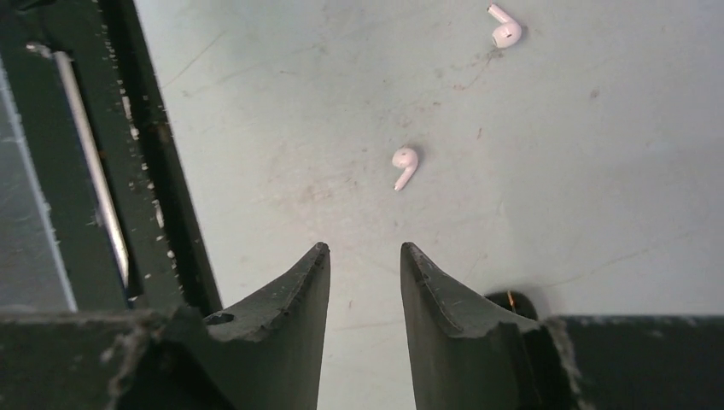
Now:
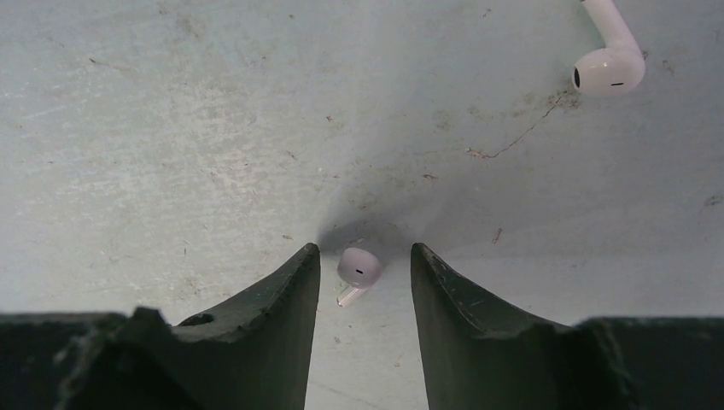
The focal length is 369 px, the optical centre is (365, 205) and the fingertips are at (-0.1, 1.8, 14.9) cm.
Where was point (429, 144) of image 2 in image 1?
[433, 86]
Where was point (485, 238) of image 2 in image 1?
[473, 136]
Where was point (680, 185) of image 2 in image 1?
[572, 87]
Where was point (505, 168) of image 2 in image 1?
[474, 93]
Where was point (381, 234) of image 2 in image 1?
[415, 141]
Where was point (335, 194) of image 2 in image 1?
[389, 120]
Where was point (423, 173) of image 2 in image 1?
[433, 102]
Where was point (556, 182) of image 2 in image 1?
[503, 96]
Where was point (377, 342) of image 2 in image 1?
[421, 223]
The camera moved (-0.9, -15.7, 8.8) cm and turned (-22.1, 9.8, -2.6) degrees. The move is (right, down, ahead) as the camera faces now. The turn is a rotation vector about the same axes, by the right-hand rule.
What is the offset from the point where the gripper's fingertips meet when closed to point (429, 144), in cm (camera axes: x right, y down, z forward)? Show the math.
Same point in image 1: (433, 86)
Lens distortion: small
Corrected for the turn = (433, 86) rotated by (22.1, -9.8, 2.6) degrees = (387, -97)
Disparity in y = -97 - 144 = -241 px
Pixels from centre = -97 - 205 = -302 px
Depth = (focal length × move down - pixels from centre × move ahead) / disparity = (369 × (-15.7) - (-302) × 8.8) / (-241) = (-5793.3 - (-2657.6)) / (-241) = -3135.7 / (-241) = 13.0 cm
Right of the camera = (x - centre x) × depth / focal length = (429 - 365) × 13.0 / 369 = 2.3 cm
Down from the camera = (y - centre y) × depth / focal length = (144 - 205) × 13.0 / 369 = -2.1 cm
Offset = (right, down, depth) - fingertips = (2.3, -2.1, 13.0) - (-0.1, 1.8, 14.9) = (2.4, -3.9, -1.9) cm
Would the fingertips close on that exact spot? no
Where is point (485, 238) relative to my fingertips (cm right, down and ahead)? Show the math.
Same point in image 1: (473, 136)
Lens distortion: small
Corrected for the turn = (473, 136) rotated by (22.1, -9.8, 2.6) degrees = (425, -21)
Disparity in y = -21 - 238 = -259 px
Pixels from centre = -21 - 205 = -226 px
Depth = (focal length × move down - pixels from centre × move ahead) / disparity = (369 × (-15.7) - (-226) × 8.8) / (-259) = (-5793.3 - (-1988.8)) / (-259) = -3804.5 / (-259) = 14.7 cm
Right of the camera = (x - centre x) × depth / focal length = (485 - 365) × 14.7 / 369 = 4.8 cm
Down from the camera = (y - centre y) × depth / focal length = (238 - 205) × 14.7 / 369 = 1.3 cm
Offset = (right, down, depth) - fingertips = (4.8, 1.3, 14.7) - (-0.1, 1.8, 14.9) = (4.9, -0.5, -0.2) cm
Would the fingertips close on that exact spot? maybe
